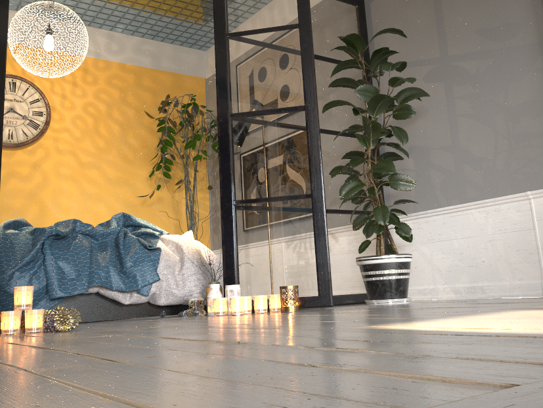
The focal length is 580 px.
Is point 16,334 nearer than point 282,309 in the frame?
Yes

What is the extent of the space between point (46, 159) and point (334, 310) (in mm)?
3680

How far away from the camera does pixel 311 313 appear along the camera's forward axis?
2.94m

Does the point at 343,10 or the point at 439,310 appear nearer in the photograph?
the point at 439,310

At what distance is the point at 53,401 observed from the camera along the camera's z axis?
723 mm

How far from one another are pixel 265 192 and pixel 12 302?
153cm

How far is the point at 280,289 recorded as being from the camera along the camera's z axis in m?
3.26

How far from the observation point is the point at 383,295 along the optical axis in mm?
3588

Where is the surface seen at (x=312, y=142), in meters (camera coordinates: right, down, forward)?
(0.25, -0.37, 3.52)

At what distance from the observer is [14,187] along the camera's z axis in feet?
17.8

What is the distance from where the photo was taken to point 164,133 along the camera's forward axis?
226 inches

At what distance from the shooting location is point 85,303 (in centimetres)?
351

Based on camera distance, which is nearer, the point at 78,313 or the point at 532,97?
the point at 78,313

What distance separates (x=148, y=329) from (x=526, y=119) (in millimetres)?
2504

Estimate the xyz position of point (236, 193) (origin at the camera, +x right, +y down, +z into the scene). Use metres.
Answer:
(-0.21, -0.07, 3.58)

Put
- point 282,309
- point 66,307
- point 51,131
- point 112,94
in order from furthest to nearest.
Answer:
1. point 112,94
2. point 51,131
3. point 66,307
4. point 282,309

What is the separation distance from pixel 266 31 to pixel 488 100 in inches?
58.5

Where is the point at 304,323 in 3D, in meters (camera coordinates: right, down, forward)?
(0.12, 0.41, 2.06)

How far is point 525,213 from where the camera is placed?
3.42 m

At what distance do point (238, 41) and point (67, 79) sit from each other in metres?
2.84

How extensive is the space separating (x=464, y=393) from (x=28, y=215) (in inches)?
214

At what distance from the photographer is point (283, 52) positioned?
3.65m

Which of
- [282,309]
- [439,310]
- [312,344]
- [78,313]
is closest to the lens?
[312,344]
